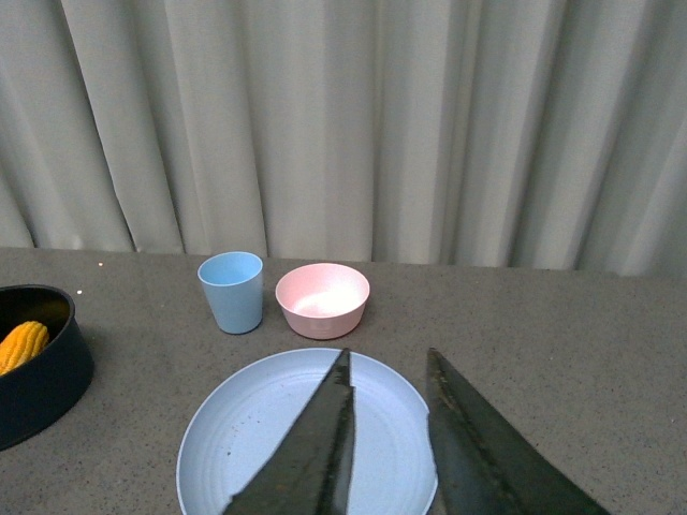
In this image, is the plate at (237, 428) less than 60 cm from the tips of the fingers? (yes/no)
yes

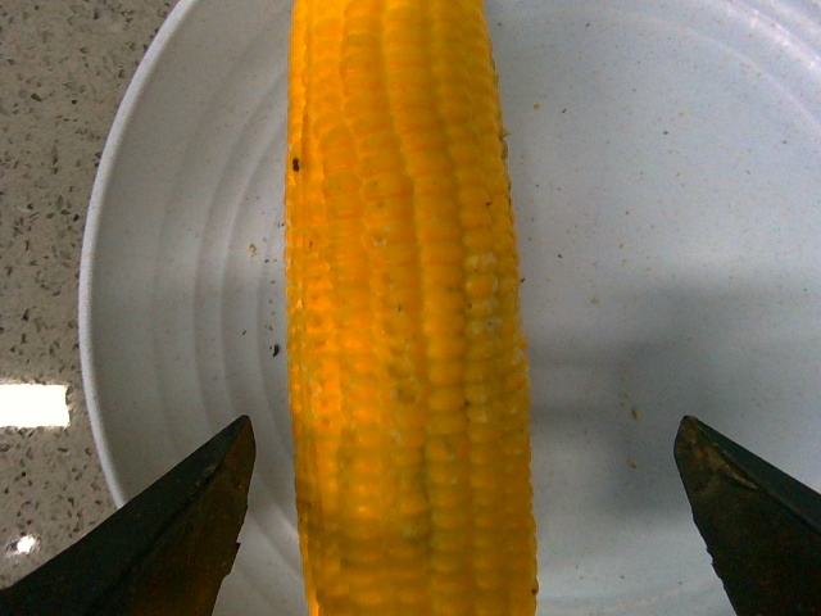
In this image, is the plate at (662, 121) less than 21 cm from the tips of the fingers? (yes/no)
yes

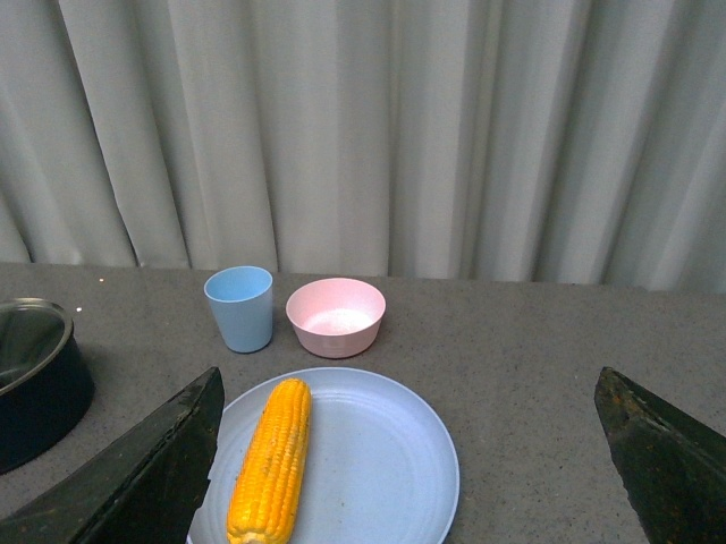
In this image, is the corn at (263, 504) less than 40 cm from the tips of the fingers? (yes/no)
yes

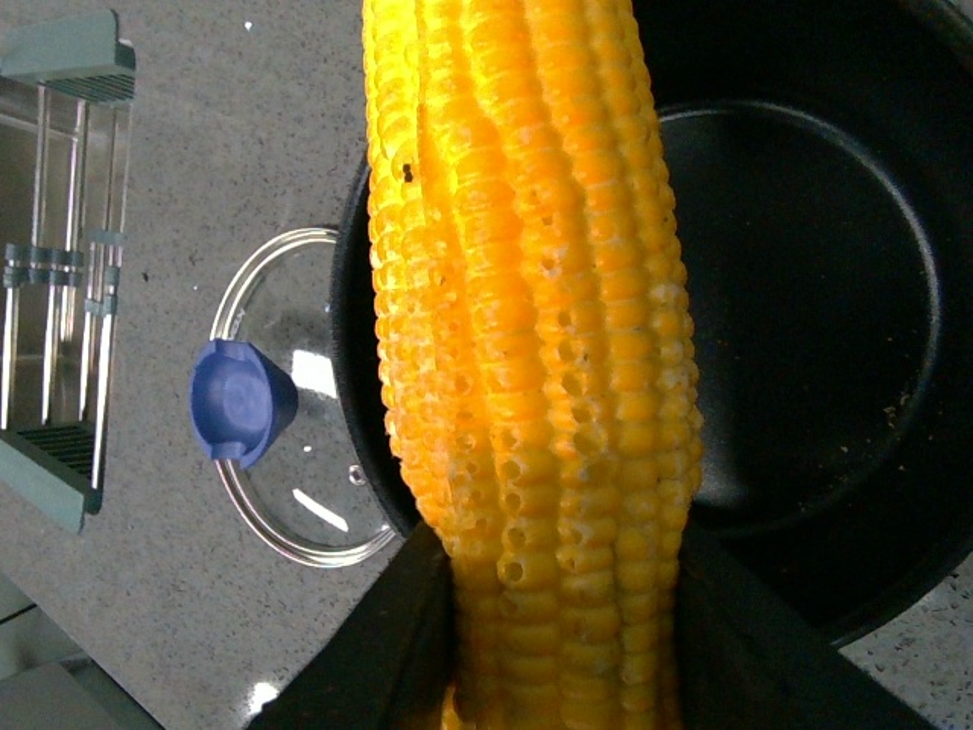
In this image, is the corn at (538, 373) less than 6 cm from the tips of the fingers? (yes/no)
yes

